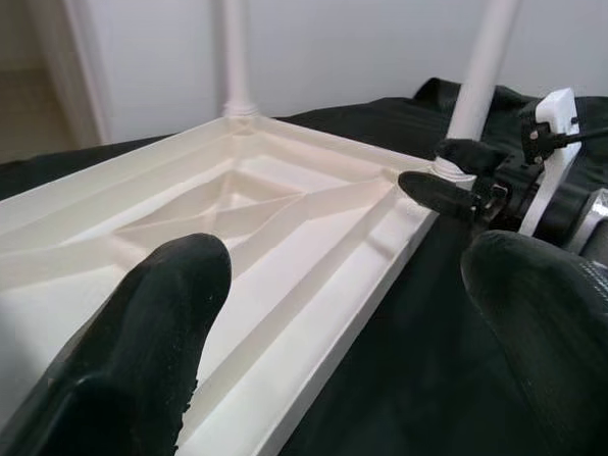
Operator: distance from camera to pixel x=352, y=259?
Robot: 34.0 cm.
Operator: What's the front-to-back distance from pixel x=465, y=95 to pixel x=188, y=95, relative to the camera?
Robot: 17.6 cm.
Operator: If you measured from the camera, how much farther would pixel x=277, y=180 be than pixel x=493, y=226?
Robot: 14.2 cm.
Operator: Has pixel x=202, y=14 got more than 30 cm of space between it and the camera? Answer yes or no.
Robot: Yes.
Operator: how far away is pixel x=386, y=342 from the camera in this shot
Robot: 29.7 cm.
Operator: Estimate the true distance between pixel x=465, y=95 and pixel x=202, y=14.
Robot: 35.9 cm.
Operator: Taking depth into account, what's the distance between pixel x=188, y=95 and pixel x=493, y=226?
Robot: 44.3 cm.
